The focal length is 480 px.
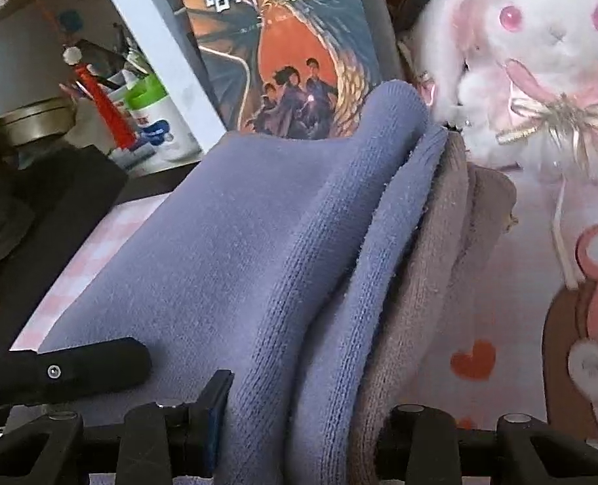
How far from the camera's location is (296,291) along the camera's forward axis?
0.392 feet

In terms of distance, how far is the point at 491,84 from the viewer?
0.301 metres

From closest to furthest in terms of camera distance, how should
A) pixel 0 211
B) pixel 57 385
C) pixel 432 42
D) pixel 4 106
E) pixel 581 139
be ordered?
pixel 57 385, pixel 581 139, pixel 432 42, pixel 0 211, pixel 4 106

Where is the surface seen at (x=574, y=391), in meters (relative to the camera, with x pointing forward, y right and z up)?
(0.203, 0.134, -0.070)

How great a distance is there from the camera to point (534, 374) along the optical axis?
0.720 ft

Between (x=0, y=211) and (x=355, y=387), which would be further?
(x=0, y=211)

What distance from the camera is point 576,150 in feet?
0.924

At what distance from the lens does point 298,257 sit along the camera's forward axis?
12.3cm

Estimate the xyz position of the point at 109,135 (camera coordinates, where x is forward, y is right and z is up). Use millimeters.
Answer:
(640, -264, 152)

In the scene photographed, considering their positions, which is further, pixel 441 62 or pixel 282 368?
pixel 441 62

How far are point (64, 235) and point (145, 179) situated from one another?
14.0 centimetres

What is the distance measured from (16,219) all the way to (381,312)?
510 millimetres

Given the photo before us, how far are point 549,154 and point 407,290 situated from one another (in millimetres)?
240

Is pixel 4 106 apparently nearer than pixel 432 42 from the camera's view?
No

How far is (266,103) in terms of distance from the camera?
39.3cm

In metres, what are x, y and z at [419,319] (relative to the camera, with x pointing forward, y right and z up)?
(0.113, 0.029, -0.018)

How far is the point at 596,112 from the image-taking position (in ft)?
0.857

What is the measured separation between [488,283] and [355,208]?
179 mm

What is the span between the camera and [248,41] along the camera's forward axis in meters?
0.369

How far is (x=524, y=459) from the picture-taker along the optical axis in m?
0.069

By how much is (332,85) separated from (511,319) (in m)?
0.207

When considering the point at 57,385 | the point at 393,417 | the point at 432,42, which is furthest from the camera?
the point at 432,42

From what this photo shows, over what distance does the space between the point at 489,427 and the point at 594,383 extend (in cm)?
5.8
